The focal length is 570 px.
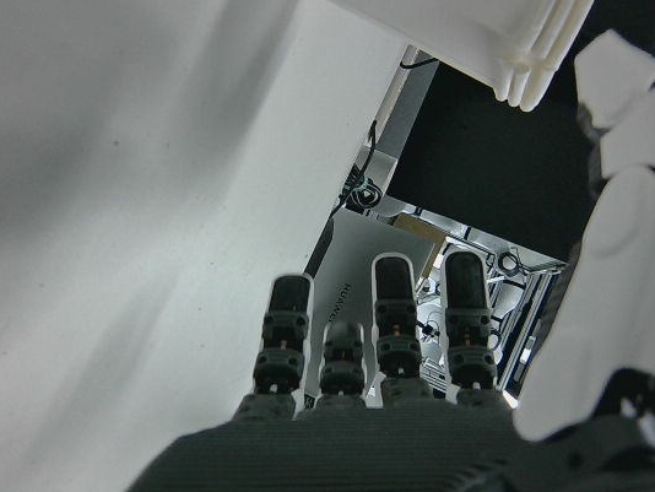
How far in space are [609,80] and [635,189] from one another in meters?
0.032

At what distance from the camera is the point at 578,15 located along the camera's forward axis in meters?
0.190

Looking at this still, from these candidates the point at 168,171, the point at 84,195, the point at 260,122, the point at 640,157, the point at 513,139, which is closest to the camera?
the point at 640,157

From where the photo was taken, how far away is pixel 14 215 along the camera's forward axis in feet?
0.498

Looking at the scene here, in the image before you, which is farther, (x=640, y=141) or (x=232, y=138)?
(x=232, y=138)

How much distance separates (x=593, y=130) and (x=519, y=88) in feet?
0.372

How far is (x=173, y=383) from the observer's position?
34.3 centimetres

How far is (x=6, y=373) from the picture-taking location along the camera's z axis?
178 mm

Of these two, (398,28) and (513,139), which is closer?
(398,28)

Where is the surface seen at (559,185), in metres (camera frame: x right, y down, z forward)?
(0.323, -0.084, 0.781)

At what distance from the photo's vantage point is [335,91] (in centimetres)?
41.3

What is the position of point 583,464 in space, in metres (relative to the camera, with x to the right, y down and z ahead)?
(0.033, 0.029, 0.073)

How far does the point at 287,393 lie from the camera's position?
0.196m

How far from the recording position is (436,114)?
83.4 centimetres

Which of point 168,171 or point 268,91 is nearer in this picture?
point 168,171

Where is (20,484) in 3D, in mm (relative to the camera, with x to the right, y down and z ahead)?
(-116, 90, 217)

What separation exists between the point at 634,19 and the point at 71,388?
870 millimetres

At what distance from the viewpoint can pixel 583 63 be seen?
11.8 cm

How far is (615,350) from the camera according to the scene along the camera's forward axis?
3.15 inches

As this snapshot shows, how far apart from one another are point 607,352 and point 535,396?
1.3cm

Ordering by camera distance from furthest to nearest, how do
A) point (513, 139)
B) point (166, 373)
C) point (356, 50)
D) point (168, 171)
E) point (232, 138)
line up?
point (513, 139), point (356, 50), point (166, 373), point (232, 138), point (168, 171)

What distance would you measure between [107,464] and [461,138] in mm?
664

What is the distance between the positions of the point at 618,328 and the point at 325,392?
0.149m
